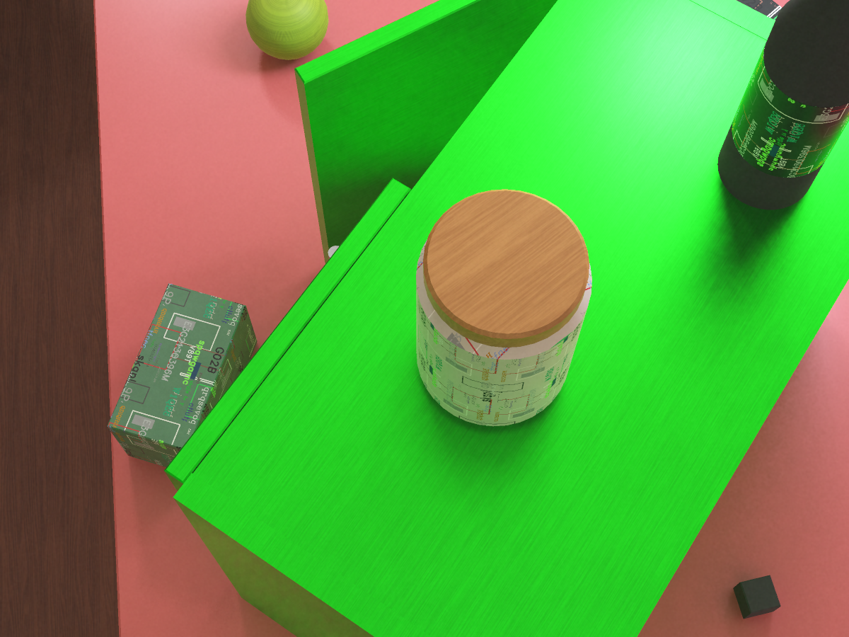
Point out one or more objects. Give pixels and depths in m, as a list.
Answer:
- cube [756,597]: 0.947 m
- jar [500,306]: 0.606 m

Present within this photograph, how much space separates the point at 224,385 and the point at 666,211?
396 mm

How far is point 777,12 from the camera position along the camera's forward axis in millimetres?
1162

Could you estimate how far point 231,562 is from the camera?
2.615 feet

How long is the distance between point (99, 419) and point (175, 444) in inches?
42.27

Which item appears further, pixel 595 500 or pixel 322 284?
pixel 322 284

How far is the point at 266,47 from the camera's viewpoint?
1.132 metres

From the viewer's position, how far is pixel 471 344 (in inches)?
24.27

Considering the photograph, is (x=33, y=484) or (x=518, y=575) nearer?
(x=518, y=575)

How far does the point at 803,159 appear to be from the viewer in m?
0.719

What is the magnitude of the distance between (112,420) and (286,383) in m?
0.273

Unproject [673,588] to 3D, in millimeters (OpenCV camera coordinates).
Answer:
(195, 211, 974)

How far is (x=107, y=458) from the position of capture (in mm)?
1936

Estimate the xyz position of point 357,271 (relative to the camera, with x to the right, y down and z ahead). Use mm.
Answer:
(-41, -29, 757)

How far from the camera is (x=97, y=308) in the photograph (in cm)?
203.7

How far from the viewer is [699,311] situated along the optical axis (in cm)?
74.7

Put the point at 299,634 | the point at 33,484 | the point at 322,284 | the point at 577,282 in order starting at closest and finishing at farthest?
1. the point at 577,282
2. the point at 322,284
3. the point at 299,634
4. the point at 33,484

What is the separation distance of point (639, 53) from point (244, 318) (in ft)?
1.235
